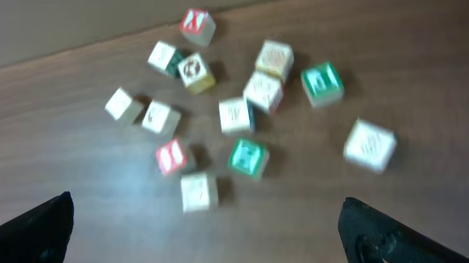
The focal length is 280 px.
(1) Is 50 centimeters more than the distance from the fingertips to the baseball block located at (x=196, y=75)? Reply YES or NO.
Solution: YES
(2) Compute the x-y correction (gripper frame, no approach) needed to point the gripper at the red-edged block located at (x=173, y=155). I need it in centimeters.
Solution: 3.6 centimeters left, 9.7 centimeters down
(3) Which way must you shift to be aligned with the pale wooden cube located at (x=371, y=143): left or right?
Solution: right
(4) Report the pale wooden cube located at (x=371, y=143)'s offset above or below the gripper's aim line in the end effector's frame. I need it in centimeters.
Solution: 5.3 centimeters down
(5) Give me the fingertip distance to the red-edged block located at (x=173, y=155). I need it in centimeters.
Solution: 20.6 centimeters
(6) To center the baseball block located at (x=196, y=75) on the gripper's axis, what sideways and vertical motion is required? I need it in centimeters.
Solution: 1.3 centimeters left, 2.4 centimeters down
